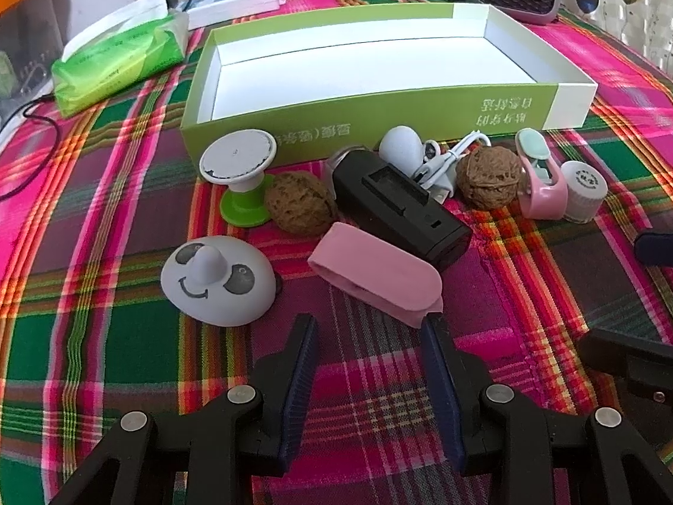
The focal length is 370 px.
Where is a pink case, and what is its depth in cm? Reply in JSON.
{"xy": [374, 281], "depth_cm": 11.8}
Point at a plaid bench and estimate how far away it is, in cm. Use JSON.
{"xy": [71, 362], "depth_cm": 11.4}
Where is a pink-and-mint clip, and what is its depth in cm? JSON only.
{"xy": [542, 178], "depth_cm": 15.2}
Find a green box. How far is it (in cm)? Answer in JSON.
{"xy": [368, 122], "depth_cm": 17.4}
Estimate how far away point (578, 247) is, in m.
0.152
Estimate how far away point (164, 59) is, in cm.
26.0
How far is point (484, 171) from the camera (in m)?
0.149
